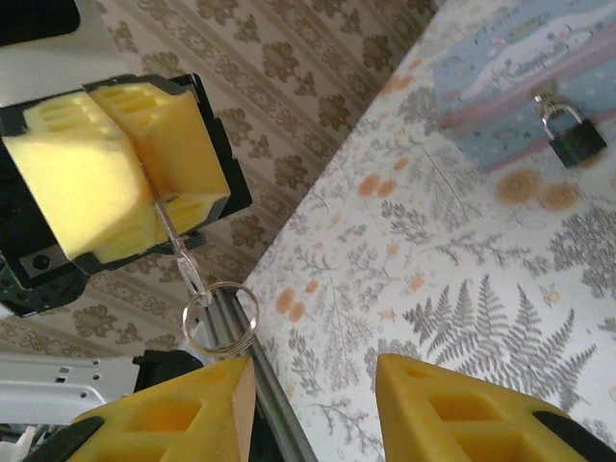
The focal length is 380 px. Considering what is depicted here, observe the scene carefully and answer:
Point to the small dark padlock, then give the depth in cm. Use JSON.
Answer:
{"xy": [576, 140], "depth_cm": 30.3}

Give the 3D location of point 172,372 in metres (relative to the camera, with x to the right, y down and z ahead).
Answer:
(-0.144, 0.148, 0.390)

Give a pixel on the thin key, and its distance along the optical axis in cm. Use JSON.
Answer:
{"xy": [173, 241], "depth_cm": 10.3}

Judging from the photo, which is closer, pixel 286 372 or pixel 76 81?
pixel 76 81

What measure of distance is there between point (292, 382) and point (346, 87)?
539 millimetres

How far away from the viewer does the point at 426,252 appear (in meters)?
0.39

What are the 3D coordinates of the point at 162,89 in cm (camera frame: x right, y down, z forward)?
(-4.7, -4.5, 11.9)

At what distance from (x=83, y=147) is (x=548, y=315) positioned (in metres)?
0.30

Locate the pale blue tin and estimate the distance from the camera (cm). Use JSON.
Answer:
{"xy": [520, 68], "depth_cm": 31.7}

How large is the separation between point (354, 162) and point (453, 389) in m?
0.54

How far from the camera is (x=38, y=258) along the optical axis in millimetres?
147

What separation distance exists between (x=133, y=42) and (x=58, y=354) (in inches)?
21.31

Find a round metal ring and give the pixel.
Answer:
[219, 316]

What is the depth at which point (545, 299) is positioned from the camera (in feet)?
0.92

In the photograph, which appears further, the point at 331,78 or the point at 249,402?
the point at 331,78

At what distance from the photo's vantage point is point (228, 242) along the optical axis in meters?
0.72

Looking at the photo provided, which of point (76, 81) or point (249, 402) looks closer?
point (249, 402)

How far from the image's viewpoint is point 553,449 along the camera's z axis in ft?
0.18

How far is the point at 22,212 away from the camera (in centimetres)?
13.9

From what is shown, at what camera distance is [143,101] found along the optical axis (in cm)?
11.3

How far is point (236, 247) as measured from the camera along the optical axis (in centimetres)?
72.7
